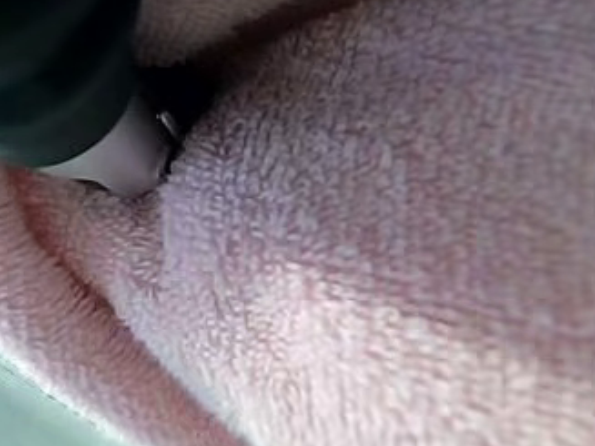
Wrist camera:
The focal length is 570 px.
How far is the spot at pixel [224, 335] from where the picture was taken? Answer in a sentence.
The spot at pixel [224, 335] sits about 8.5 centimeters away.

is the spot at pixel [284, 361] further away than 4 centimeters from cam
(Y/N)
Y

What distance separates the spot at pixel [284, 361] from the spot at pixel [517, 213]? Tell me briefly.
Somewhere around 4.2 centimeters.

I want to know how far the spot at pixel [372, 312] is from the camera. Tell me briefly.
Depth: 9.1 centimeters.

